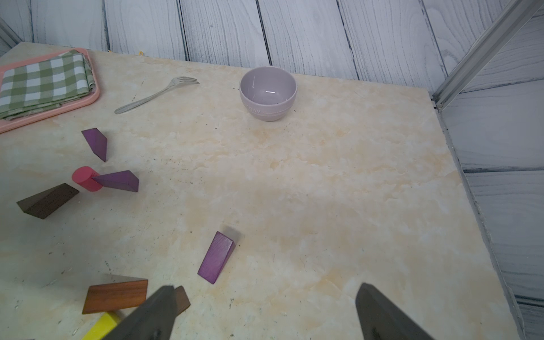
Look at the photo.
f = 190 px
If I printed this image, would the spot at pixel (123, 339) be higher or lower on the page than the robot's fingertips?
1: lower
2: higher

1

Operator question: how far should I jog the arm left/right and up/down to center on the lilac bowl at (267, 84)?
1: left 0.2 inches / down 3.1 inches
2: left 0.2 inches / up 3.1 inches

2

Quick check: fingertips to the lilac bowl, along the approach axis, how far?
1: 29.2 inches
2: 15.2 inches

2

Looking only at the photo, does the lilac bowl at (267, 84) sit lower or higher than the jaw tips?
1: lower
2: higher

2

